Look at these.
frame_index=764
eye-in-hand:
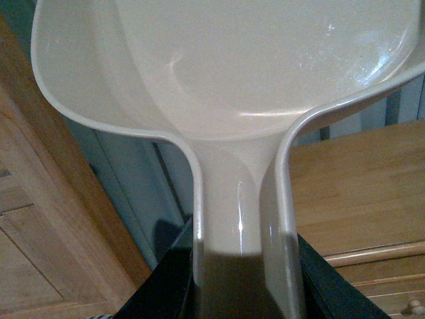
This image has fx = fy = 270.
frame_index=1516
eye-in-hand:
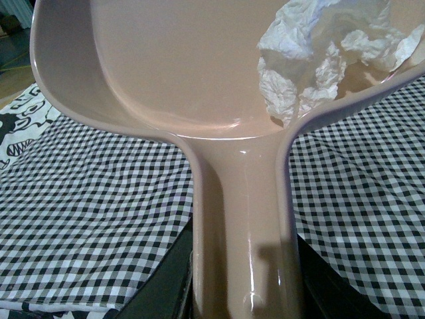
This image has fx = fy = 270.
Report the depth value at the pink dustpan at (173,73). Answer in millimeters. about 172 mm
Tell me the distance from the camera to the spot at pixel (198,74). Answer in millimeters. about 166 mm
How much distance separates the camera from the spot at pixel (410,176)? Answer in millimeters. about 503 mm
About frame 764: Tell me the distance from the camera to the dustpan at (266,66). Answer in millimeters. about 161 mm
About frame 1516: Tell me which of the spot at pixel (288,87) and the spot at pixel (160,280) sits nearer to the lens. the spot at pixel (160,280)
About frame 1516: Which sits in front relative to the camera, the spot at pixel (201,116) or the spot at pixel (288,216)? the spot at pixel (288,216)
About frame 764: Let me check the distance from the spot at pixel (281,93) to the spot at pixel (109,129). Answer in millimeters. about 103 mm
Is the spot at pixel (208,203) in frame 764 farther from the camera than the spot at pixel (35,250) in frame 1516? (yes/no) no
